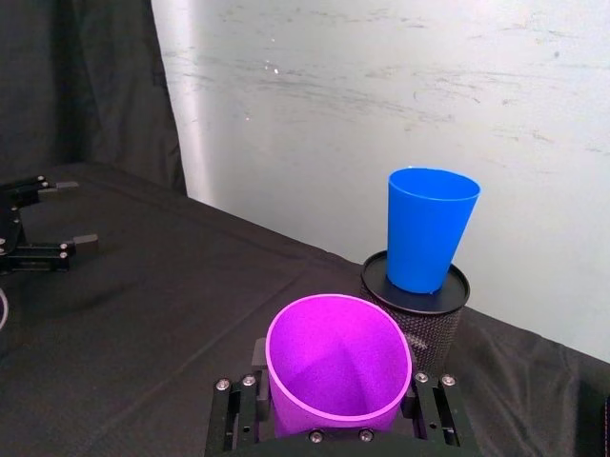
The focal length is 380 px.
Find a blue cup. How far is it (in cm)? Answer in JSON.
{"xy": [433, 202], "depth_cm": 23.9}
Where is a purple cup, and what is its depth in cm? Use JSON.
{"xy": [337, 354], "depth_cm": 16.3}
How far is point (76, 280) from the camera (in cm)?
43.5
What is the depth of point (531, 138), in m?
0.574
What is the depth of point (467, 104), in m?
0.606
